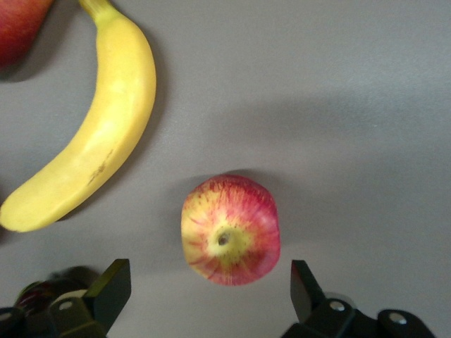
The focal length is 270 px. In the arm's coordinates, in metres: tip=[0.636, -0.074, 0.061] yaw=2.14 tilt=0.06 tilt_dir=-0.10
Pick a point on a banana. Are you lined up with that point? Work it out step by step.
Banana: at (91, 134)
Spot straight below the gripper: (211, 270)
Gap right in the picture: about -0.080 m
Gap up in the picture: about 0.087 m
Picture right, in the arm's axes = (cos(yaw), sin(yaw)) = (cos(2.14), sin(2.14)) = (-0.539, 0.842)
Picture up, in the arm's axes = (-sin(yaw), cos(yaw)) = (-0.842, -0.539)
Move = gap right * picture right + gap up * picture up = -0.080 * (-0.539, 0.842) + 0.087 * (-0.842, -0.539) = (-0.030, -0.114) m
New position = tip + move = (0.636, -0.074) + (-0.030, -0.114) = (0.606, -0.188) m
Length of the move = sqrt((-0.030)^2 + (-0.114)^2) = 0.118 m
Lined up (within 0.02 m)? 0.118 >= 0.02, so no
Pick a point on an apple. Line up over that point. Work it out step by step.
Apple: at (230, 229)
Spot straight below the gripper: (211, 270)
Gap right in the picture: about 0.012 m
Gap up in the picture: about 0.027 m
Picture right, in the arm's axes = (cos(yaw), sin(yaw)) = (cos(2.14), sin(2.14)) = (-0.539, 0.842)
Picture up, in the arm's axes = (-sin(yaw), cos(yaw)) = (-0.842, -0.539)
Move = gap right * picture right + gap up * picture up = 0.012 * (-0.539, 0.842) + 0.027 * (-0.842, -0.539) = (-0.029, -0.004) m
New position = tip + move = (0.636, -0.074) + (-0.029, -0.004) = (0.607, -0.078) m
Length of the move = sqrt((-0.029)^2 + (-0.004)^2) = 0.029 m
Already lined up (within 0.02 m)? 0.029 >= 0.02, so no
